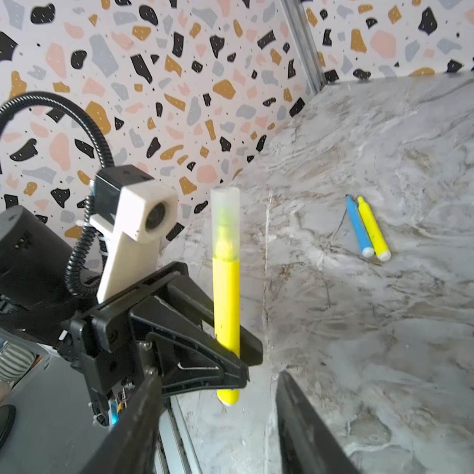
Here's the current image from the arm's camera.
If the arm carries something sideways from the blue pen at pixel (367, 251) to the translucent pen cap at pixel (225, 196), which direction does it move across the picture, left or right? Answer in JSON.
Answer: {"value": "left"}
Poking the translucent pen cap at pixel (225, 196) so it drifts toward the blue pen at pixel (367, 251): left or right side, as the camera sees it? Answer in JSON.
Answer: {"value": "left"}
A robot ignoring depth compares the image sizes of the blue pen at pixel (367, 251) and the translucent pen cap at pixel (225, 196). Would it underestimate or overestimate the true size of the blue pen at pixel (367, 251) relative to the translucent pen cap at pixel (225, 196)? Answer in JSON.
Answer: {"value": "underestimate"}
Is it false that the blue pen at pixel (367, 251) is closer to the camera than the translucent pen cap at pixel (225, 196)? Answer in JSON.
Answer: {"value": "yes"}
